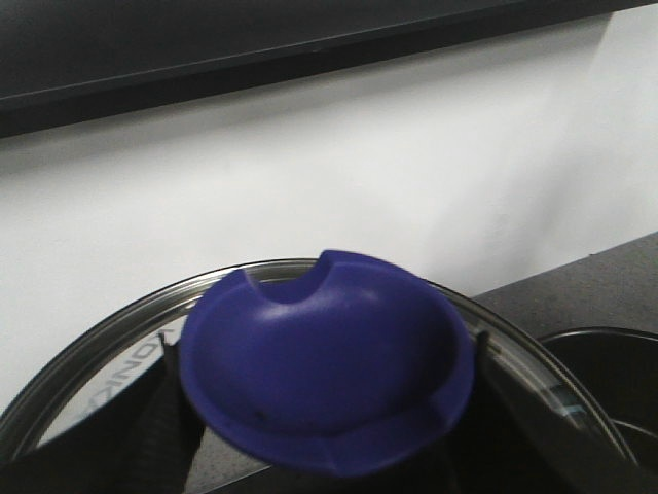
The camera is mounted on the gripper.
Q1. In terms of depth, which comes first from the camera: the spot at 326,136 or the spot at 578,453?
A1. the spot at 578,453

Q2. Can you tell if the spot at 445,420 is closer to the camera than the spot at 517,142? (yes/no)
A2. yes

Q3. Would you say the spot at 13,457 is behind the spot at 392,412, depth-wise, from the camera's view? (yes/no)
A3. no

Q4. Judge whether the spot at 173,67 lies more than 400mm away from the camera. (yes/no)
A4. no

